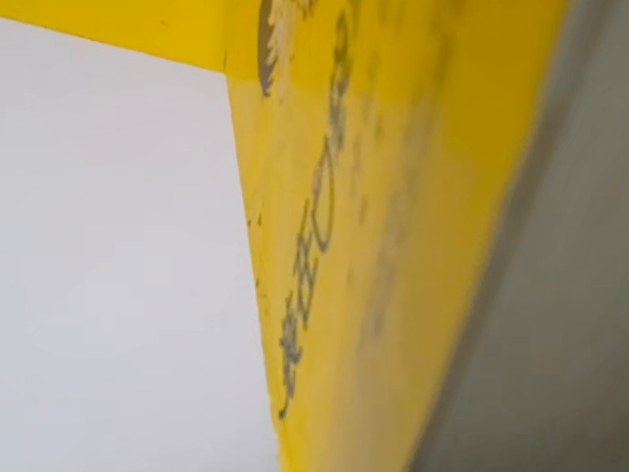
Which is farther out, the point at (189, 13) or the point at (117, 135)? The point at (117, 135).
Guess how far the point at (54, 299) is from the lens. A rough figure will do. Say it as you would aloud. Thirty-eight centimetres.
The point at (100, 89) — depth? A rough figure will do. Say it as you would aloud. Thirty-four centimetres.
